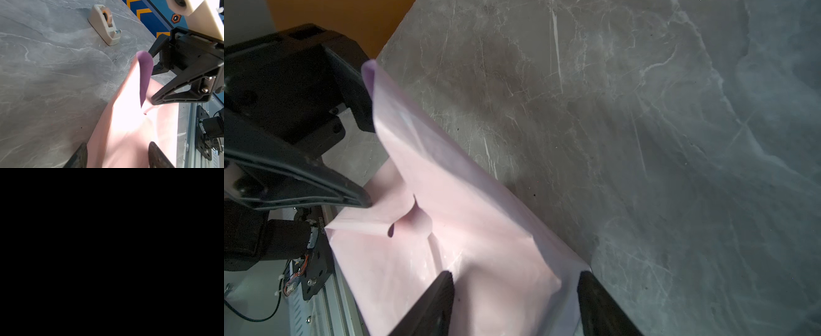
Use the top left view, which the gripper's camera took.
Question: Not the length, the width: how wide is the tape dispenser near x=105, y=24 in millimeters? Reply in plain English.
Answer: Approximately 63 mm.

